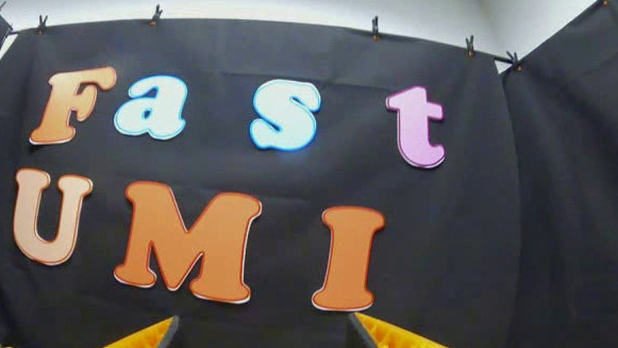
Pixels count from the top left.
Q1. In this picture, how far from the camera is pixel [424, 215]? I need it in millimeters. Format: JSON
A1. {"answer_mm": 893}

Q2. Q: distance between pixel [395, 310] and pixel [354, 86]? I need it in millimeters. Format: JSON
A2. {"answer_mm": 729}

Q3. Next, the distance between pixel [151, 61] and pixel [197, 208]. I need it in millimeters. Format: JSON
A3. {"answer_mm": 560}

Q4. How far back from the lens is pixel [465, 321]? I need it in millimeters. Format: JSON
A4. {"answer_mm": 798}

Q5. Please tell me the depth of pixel [340, 42] as seen from the camera. I need it in millimeters. Format: JSON
A5. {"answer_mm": 1071}

Q6. what depth is pixel [151, 61] at
I need it in millimeters. Format: JSON
A6. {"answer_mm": 937}

Q7. Pixel [354, 86] vs pixel [197, 208], which is nearer the lens? Format: JSON
A7. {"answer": "pixel [197, 208]"}

